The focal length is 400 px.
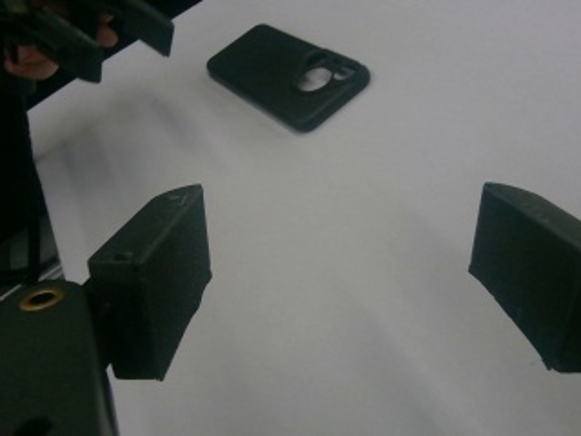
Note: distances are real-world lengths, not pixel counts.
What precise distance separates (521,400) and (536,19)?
10.92 inches

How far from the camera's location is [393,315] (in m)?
0.198

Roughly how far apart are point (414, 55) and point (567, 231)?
0.274 m

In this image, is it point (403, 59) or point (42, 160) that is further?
point (42, 160)

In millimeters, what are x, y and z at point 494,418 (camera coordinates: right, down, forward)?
(85, 84, 158)

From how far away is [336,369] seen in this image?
19.3 centimetres

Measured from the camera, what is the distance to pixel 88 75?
23.1 centimetres

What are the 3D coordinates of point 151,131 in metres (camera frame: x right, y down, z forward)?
(-0.127, -0.080, 0.371)

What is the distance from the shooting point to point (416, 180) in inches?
9.47

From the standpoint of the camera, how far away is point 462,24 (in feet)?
1.027

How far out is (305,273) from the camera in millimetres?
230

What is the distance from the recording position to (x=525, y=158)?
22.3 centimetres

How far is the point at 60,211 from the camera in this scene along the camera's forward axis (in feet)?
1.143

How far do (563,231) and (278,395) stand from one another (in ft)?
0.524

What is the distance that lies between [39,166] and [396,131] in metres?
0.349

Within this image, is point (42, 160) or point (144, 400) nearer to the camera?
point (144, 400)

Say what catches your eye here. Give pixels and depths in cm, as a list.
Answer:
- case (287, 75): 33.2 cm

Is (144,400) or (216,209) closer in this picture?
(144,400)
